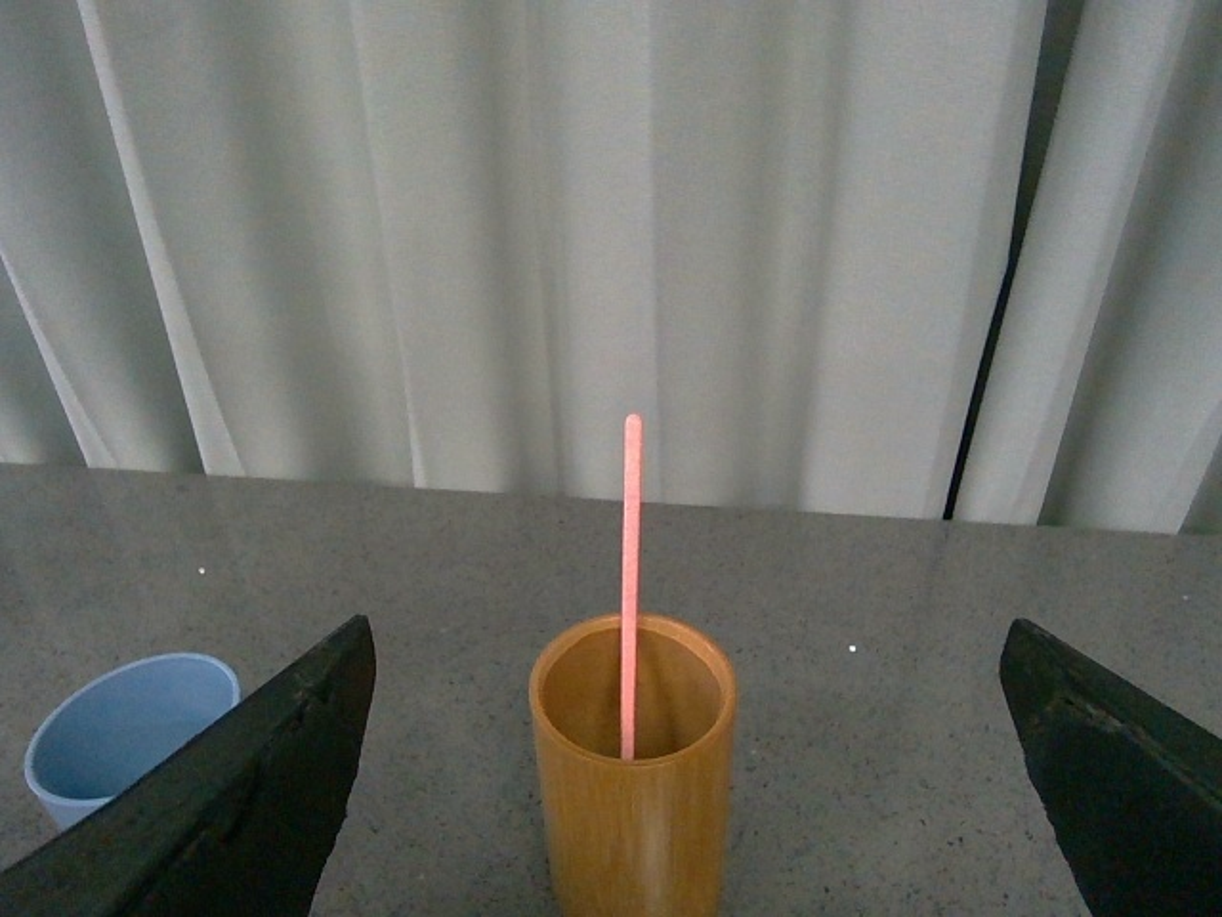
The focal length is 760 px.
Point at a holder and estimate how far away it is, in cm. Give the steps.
Location: (631, 788)
Edge pixels: (539, 766), (730, 766)
Span in pixels = 730 - 539 = 191 px
True span ≈ 7.1 cm
Distance from the camera = focal length * true span / span in pixels = 760 * 7.1 / 191 = 28.3 cm
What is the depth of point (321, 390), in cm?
66.3
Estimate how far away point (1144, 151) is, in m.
0.470
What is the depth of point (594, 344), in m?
0.583
